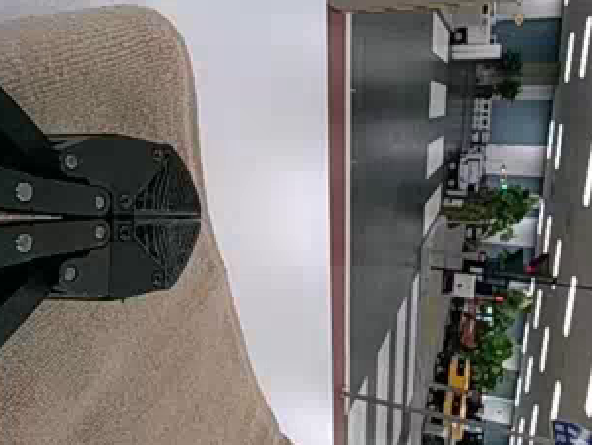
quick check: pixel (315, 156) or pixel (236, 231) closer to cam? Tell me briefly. Of pixel (315, 156) and pixel (236, 231), nearest the camera position is pixel (236, 231).
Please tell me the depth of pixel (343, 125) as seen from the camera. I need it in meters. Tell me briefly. From where the picture was taken, pixel (343, 125) is about 2.98 m away.
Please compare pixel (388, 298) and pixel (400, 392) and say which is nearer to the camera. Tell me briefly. Comparing pixel (388, 298) with pixel (400, 392), the nearer to the camera is pixel (388, 298).
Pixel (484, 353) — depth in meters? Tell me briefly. The range from the camera to pixel (484, 353) is 9.77 m.
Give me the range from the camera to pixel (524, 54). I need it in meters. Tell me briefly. The camera sees pixel (524, 54) at a depth of 11.80 m.
